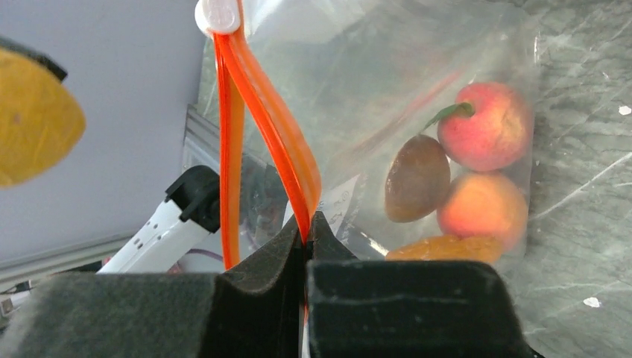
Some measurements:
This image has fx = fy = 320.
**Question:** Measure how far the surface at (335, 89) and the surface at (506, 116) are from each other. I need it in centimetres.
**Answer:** 22.2 centimetres

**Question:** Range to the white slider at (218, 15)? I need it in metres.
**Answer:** 0.113 metres

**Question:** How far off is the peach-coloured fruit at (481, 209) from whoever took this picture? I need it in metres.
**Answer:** 0.255 metres

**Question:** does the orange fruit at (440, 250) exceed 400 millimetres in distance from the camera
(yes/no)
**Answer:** no

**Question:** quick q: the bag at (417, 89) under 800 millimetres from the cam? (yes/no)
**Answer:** yes

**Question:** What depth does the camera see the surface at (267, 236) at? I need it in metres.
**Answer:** 0.547 metres

